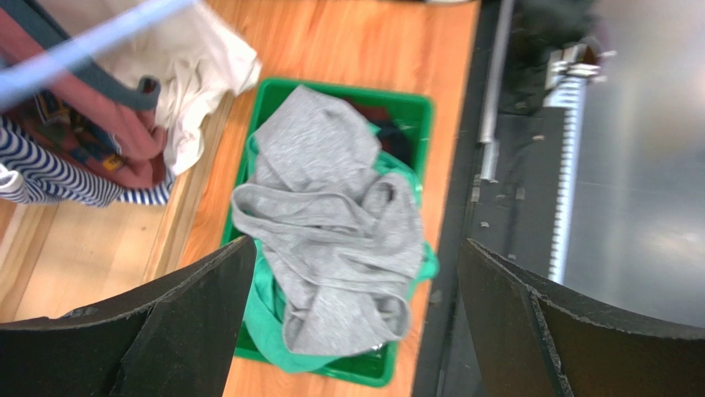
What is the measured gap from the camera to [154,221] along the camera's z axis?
21.18 inches

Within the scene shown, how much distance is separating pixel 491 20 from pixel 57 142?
2.031 feet

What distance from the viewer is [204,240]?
531 millimetres

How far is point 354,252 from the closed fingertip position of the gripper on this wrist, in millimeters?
222

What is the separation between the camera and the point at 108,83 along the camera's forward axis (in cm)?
31.9

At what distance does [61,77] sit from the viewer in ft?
0.962

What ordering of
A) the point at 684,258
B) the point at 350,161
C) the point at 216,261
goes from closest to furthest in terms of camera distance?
the point at 216,261
the point at 350,161
the point at 684,258

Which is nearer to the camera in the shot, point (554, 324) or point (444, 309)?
point (554, 324)

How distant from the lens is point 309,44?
57.6 cm

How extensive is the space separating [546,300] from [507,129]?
0.487 m

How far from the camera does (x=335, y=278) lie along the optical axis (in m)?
0.365

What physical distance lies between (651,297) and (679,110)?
27.0 centimetres

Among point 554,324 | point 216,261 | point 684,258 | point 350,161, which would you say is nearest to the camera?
point 554,324

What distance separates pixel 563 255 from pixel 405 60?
364 mm

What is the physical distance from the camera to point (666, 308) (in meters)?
0.460

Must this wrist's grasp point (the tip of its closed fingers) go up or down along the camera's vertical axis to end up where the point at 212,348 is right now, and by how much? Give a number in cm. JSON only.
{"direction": "down", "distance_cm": 2.4}

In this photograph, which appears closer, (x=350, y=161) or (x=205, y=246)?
(x=350, y=161)

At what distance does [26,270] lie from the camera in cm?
53.0

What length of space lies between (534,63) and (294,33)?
0.375 m

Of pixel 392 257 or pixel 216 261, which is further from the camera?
pixel 392 257

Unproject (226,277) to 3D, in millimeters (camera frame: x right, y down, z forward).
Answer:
(-43, 25, 117)

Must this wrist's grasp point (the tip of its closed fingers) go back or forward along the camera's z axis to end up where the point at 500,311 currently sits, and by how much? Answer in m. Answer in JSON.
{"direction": "back", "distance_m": 0.046}

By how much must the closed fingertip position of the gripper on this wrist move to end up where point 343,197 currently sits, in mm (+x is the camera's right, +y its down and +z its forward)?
(-14, -24, 242)

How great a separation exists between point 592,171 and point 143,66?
64.5cm

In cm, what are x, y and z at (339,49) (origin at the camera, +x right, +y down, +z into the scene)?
(-2.9, -24.3, 57.0)

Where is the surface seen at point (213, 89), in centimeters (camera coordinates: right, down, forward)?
(-20.3, -15.9, 50.3)

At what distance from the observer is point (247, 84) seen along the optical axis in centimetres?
48.3
